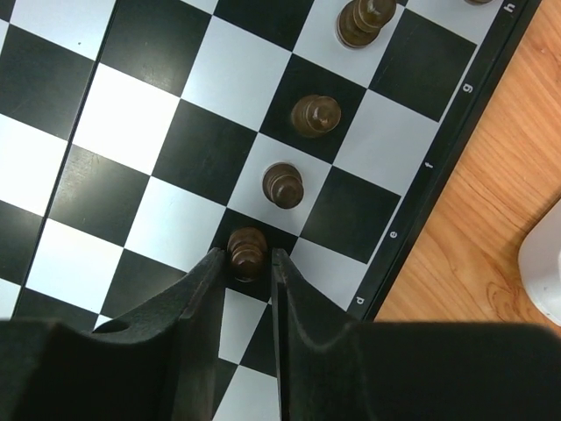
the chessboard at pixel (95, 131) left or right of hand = left
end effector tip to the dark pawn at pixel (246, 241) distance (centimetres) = 1
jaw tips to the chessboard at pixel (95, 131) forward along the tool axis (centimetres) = 3
